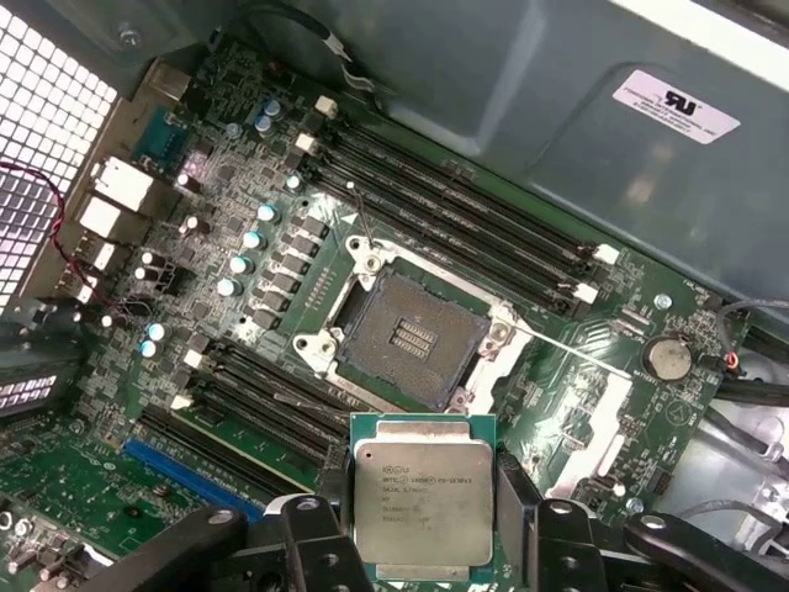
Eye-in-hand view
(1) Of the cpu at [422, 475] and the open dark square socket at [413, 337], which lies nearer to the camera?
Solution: the cpu
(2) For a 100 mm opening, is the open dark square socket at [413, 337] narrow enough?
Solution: yes
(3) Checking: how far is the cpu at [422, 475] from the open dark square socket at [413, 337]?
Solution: 99 mm
